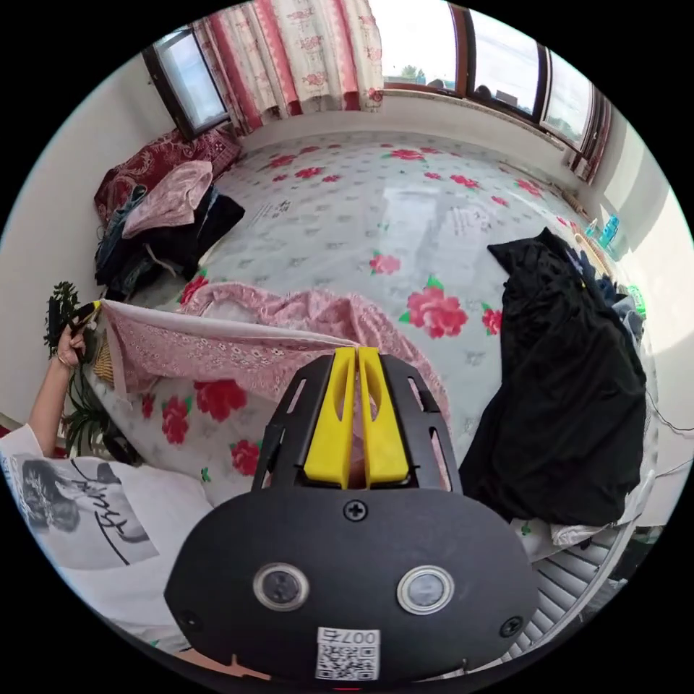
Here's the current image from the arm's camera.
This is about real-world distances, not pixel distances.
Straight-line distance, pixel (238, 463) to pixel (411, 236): 671 millimeters.
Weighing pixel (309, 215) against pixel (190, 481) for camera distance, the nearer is pixel (190, 481).
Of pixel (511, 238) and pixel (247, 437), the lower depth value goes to pixel (247, 437).
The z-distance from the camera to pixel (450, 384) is 351 millimeters.
